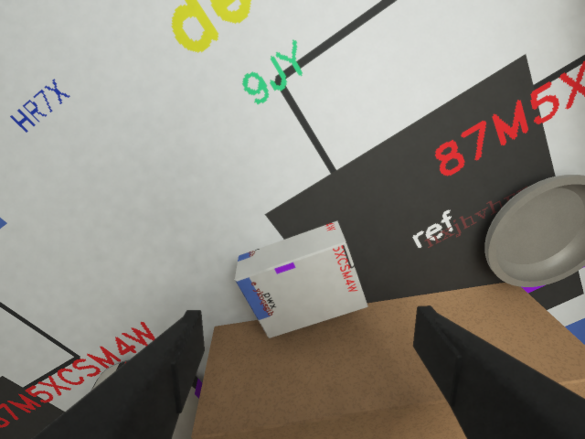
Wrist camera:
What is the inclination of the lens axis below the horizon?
63 deg

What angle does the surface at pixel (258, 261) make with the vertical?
0 deg

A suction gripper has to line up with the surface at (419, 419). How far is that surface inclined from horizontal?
0 deg

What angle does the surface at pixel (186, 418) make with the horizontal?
90 deg

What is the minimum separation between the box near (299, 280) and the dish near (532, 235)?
7 centimeters

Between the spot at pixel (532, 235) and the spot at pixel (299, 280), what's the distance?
13 centimeters

